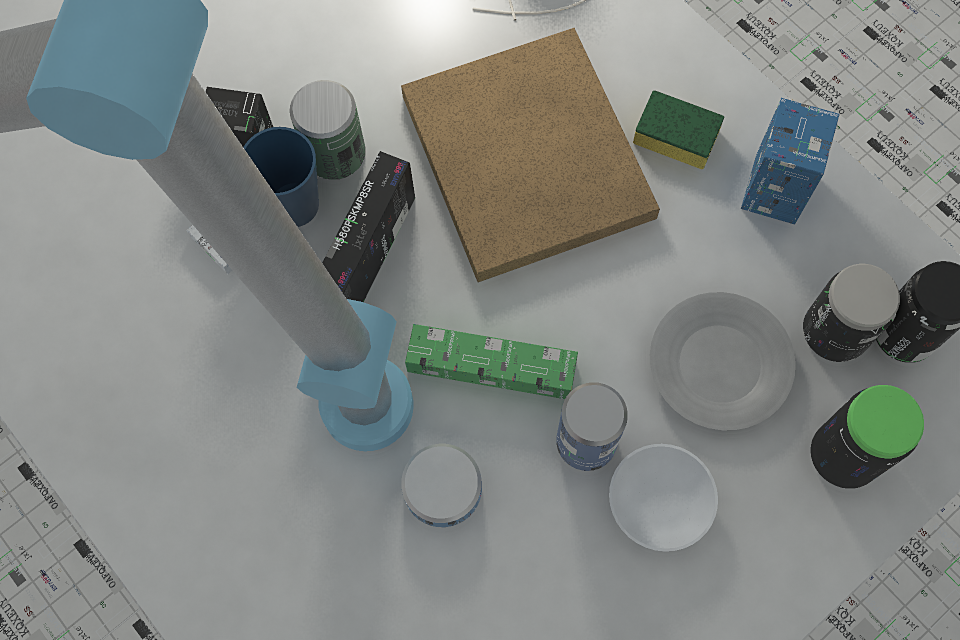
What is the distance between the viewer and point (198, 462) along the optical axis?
4.210 feet

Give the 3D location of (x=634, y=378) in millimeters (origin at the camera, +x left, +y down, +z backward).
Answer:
(-172, 65, -1308)

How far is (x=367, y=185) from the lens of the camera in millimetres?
1291

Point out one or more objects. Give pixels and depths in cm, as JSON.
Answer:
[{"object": "jar", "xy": [867, 436], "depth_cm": 112.9}, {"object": "plate", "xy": [722, 361], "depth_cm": 130.9}]

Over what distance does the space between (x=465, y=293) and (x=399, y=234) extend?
0.107 m

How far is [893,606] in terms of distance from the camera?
192.7cm

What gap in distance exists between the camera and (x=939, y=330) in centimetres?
120.1

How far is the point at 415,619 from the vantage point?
4.014 feet

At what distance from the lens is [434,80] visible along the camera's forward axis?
4.612 feet

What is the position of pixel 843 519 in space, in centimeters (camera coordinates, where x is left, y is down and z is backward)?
(-38.8, 21.3, -125.2)

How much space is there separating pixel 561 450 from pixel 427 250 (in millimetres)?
287

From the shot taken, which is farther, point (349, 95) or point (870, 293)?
point (349, 95)

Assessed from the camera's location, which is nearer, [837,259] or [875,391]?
[875,391]

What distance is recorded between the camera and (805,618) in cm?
121.8

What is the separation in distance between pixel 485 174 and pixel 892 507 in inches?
22.85

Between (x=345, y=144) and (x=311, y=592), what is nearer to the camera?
(x=311, y=592)

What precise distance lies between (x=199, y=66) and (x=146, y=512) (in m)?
0.553

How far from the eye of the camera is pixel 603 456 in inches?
47.81
